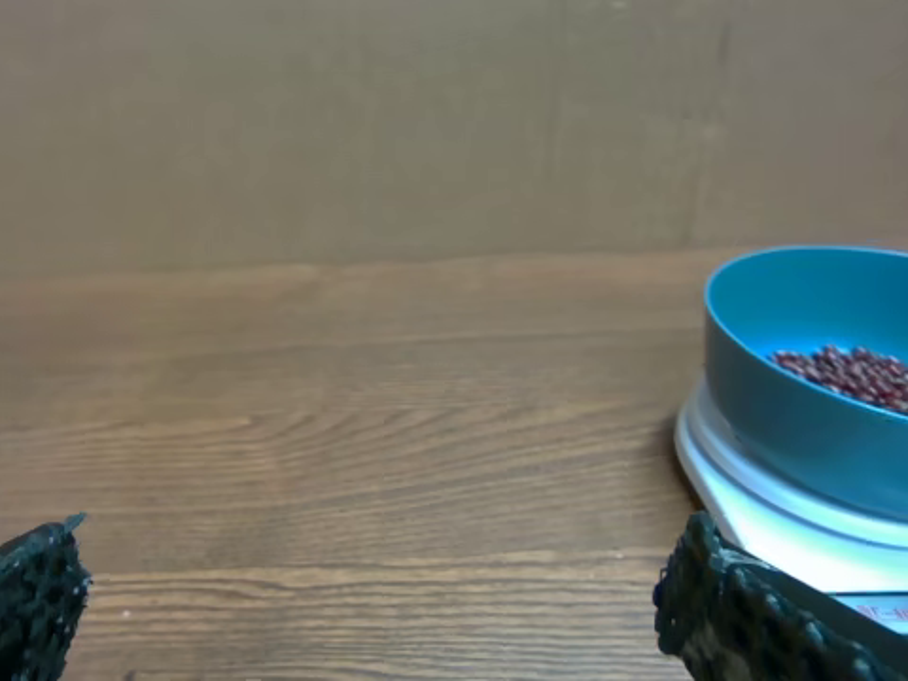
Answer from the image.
I need to move sideways to line up with the blue bowl at x=801, y=299, and the move is 0.24 metres right.
I need to move sideways to line up with the scale at x=897, y=568, and the move is 0.21 metres right.
Looking through the wrist camera, the vertical separation between the gripper's forward line and the scale at x=897, y=568 is 0.12 metres down.
The range from the camera to the scale at x=897, y=568 is 0.25 metres.
